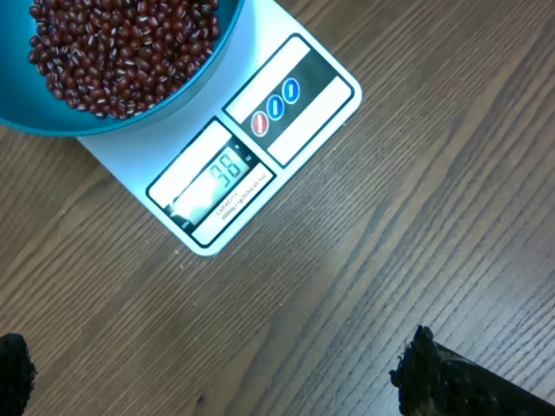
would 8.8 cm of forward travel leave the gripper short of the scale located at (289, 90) yes
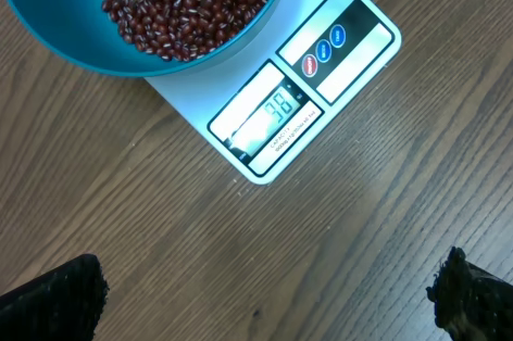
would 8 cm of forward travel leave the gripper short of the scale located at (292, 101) yes
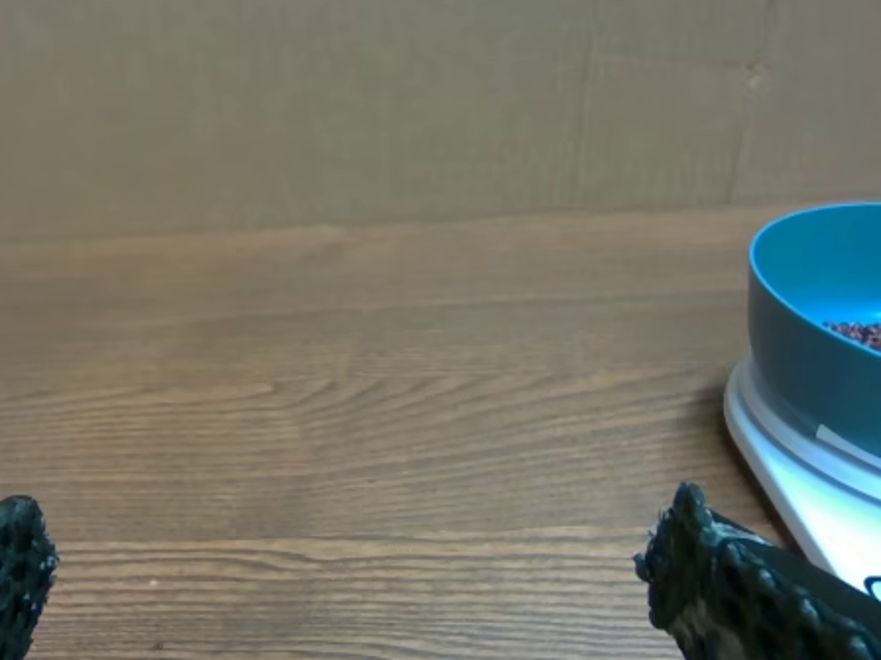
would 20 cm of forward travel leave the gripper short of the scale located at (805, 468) no
